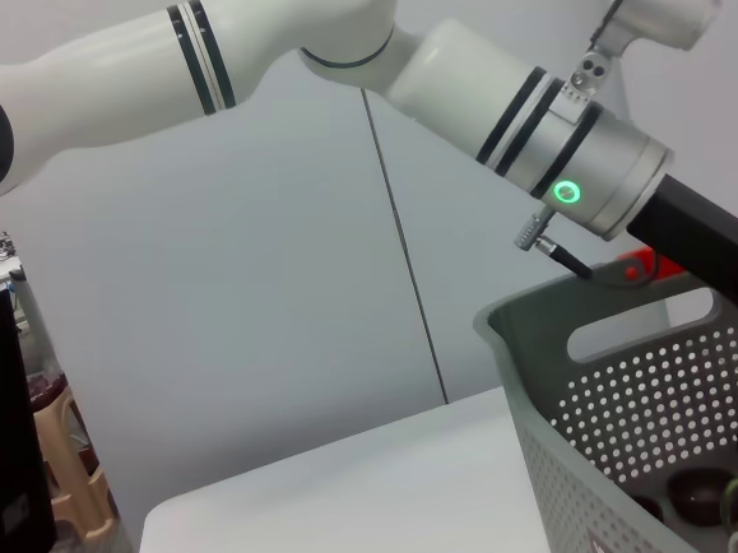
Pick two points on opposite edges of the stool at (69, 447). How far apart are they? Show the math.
True size: about 47.8 cm
Edges: (55, 380), (89, 538)
Size in the image = sqrt((89 - 55)^2 + (538 - 380)^2) = 162 px
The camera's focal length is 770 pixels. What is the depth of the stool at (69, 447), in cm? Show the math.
Distance = focal length * true size / size in the image = 770 * 47.8 / 162 = 227.2 cm
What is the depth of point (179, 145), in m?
0.78
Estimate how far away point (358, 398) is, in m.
0.86
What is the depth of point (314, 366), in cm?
85.1
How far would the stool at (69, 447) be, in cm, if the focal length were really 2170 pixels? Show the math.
Distance = focal length * true size / size in the image = 2170 * 47.8 / 162 = 640.3 cm
